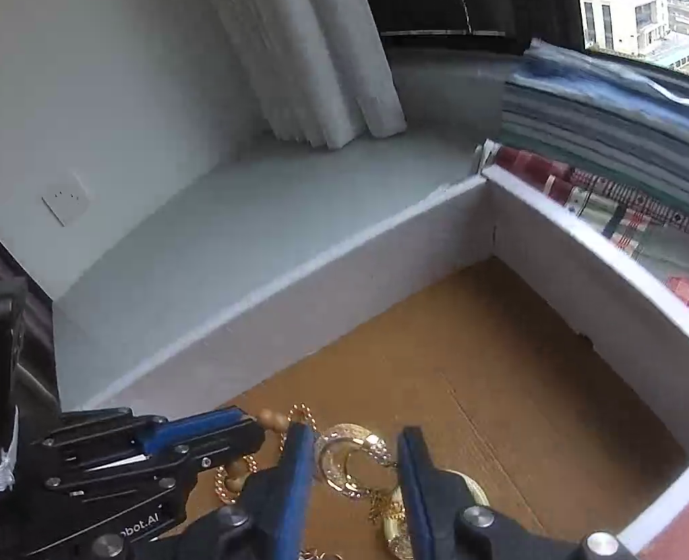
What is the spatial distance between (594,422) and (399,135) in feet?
1.94

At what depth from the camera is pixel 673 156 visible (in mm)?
350

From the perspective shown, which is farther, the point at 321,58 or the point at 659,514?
the point at 321,58

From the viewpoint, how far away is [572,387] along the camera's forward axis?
0.30m

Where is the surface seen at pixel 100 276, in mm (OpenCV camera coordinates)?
(-512, -19, 765)

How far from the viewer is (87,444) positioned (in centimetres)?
16.4

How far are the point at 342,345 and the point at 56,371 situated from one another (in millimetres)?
547

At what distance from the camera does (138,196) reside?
2.776 feet

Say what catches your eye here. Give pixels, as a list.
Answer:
- gold pendant chain (377, 507)

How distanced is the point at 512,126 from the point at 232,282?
0.46m

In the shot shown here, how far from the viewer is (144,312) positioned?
60.5 cm

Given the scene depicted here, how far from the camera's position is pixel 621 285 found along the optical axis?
0.25 m

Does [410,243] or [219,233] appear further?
[219,233]

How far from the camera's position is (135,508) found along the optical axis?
5.09 inches

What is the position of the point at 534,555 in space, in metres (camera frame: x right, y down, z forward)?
(0.034, 0.048, 0.056)

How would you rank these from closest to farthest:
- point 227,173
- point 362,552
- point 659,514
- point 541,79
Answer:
point 659,514, point 362,552, point 541,79, point 227,173

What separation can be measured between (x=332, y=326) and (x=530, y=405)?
0.664 feet

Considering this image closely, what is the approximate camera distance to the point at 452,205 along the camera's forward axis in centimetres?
37.1
